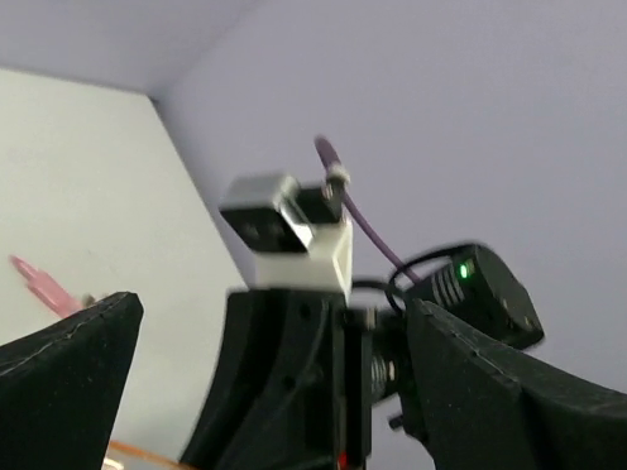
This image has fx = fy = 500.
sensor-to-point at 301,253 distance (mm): 256
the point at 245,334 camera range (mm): 241
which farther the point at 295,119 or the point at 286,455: point at 295,119
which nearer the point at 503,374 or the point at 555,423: point at 555,423
